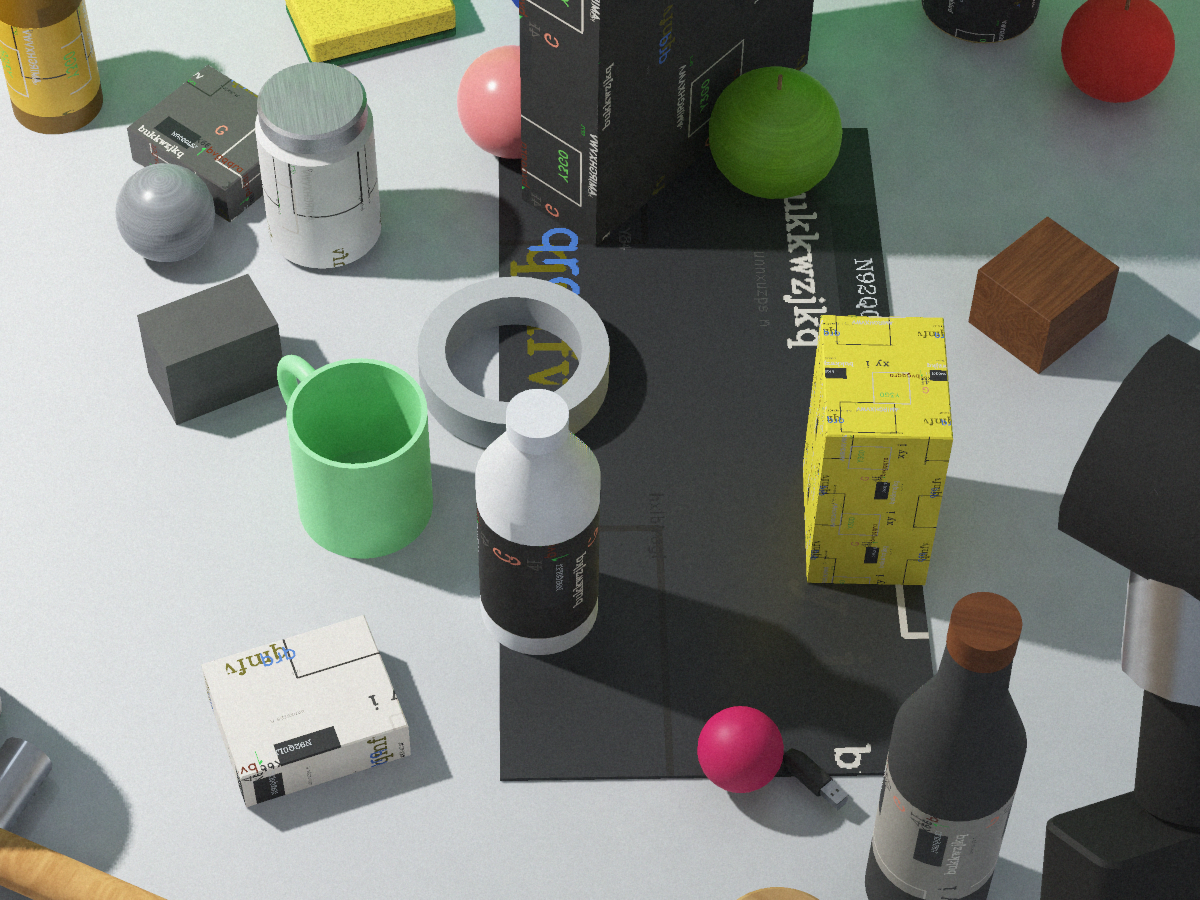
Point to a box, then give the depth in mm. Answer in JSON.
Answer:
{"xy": [306, 710], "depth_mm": 1314}

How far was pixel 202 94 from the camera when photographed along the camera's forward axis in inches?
62.08

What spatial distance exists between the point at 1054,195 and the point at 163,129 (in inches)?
20.88

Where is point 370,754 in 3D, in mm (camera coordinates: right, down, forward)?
(-115, 152, 1318)

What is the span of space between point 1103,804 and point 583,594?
40.7cm

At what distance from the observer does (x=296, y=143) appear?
1447 mm

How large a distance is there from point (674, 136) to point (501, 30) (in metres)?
0.172

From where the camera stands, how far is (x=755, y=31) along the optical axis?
1553mm

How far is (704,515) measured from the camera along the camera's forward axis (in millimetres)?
1424

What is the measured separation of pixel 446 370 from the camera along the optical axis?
1452 millimetres

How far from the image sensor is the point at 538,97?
1.483 meters

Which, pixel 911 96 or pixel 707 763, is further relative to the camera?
pixel 911 96

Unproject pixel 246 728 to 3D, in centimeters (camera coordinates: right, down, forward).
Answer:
(-17.5, 13.8, 130.8)

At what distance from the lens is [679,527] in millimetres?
1419

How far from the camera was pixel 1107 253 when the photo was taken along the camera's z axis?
1.547 metres

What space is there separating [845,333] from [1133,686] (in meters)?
0.238

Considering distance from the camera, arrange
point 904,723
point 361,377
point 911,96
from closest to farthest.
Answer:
point 904,723 < point 361,377 < point 911,96

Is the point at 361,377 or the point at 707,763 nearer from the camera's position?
the point at 707,763
